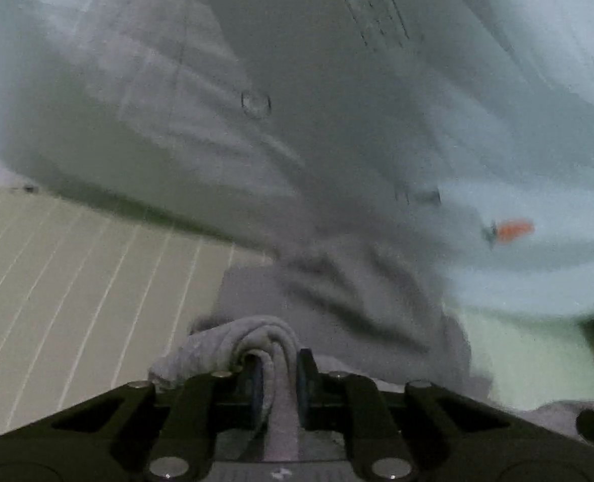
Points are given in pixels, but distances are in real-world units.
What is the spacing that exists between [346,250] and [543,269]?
12.13 inches

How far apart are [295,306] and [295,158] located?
15.0cm

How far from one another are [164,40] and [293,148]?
0.17 meters

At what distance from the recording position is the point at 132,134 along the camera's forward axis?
36.1 cm

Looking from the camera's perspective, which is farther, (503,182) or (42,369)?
(503,182)

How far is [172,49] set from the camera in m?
0.30

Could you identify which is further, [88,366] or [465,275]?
[465,275]

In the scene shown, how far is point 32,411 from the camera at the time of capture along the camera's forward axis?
230mm

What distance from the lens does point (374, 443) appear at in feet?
0.22

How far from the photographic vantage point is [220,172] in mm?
395

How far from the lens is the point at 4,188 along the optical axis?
1.248 ft

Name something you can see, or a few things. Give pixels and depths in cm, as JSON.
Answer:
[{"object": "green gridded mat", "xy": [29, 286], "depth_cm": 30.8}, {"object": "pale blue carrot-print bedding", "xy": [79, 54], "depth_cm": 29.3}, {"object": "grey garment", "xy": [330, 301], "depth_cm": 36.5}]

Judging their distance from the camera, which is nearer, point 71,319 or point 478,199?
point 71,319

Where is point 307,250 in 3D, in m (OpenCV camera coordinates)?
(0.011, 0.010, 0.398)

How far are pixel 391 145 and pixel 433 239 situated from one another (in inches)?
5.49

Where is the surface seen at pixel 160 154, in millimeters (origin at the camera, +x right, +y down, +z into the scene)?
(-142, -93, 378)

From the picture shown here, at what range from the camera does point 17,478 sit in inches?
1.71

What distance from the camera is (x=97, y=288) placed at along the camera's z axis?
33.7cm
